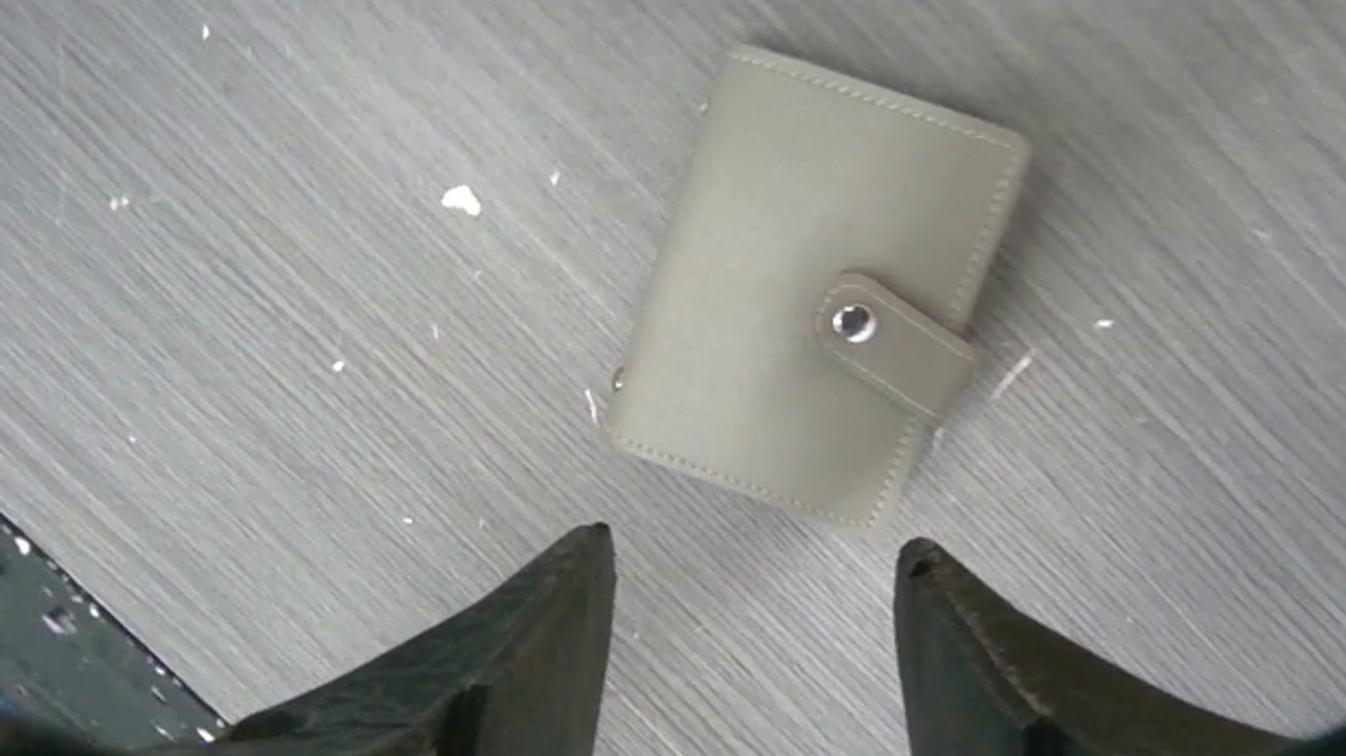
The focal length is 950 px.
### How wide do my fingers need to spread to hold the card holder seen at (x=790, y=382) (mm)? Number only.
78

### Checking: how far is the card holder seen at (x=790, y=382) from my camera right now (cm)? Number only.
23.5

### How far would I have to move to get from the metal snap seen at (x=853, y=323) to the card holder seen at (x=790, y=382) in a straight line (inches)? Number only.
0.9

